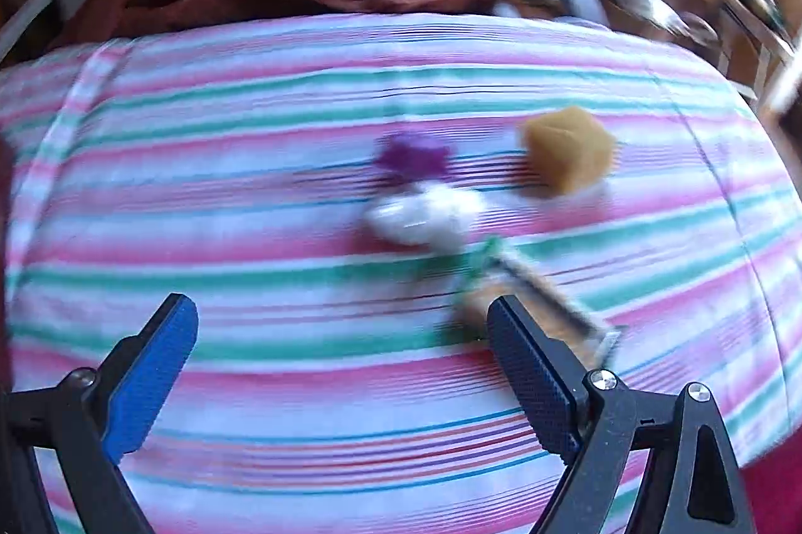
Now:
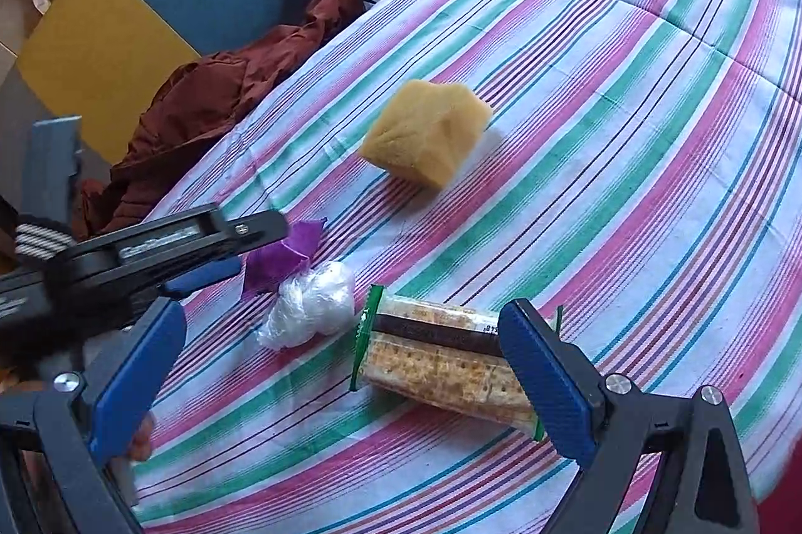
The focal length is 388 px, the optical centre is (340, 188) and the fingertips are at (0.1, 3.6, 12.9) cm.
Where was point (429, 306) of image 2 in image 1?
[534, 273]
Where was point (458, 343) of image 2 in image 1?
[553, 312]
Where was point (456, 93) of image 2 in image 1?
[608, 140]
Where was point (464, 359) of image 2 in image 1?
[552, 327]
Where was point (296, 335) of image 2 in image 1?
[414, 234]
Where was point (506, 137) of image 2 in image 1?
[611, 193]
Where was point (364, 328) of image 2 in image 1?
[471, 261]
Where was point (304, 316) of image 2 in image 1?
[429, 222]
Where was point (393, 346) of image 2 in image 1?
[507, 288]
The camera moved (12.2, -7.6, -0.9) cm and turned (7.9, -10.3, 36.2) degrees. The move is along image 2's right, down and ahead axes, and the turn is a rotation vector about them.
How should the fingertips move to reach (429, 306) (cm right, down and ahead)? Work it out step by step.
In image 1: (534, 273)
Lens distortion: too large to triangulate
Estimated depth ≈ 18.4 cm
Right of the camera ≈ 4.5 cm
Down from the camera ≈ 5.9 cm
From the fingertips = (right, down, depth) − fingertips = (4.5, 5.9, 18.4) − (0.1, 3.6, 12.9) = (4.4, 2.3, 5.5) cm
Between the fingers? no
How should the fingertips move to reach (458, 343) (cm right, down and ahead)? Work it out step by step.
In image 1: (553, 312)
Lens distortion: too large to triangulate
Estimated depth ≈ 16.2 cm
Right of the camera ≈ 5.4 cm
Down from the camera ≈ 7.1 cm
From the fingertips = (right, down, depth) − fingertips = (5.4, 7.1, 16.2) − (0.1, 3.6, 12.9) = (5.3, 3.5, 3.3) cm
Between the fingers? no
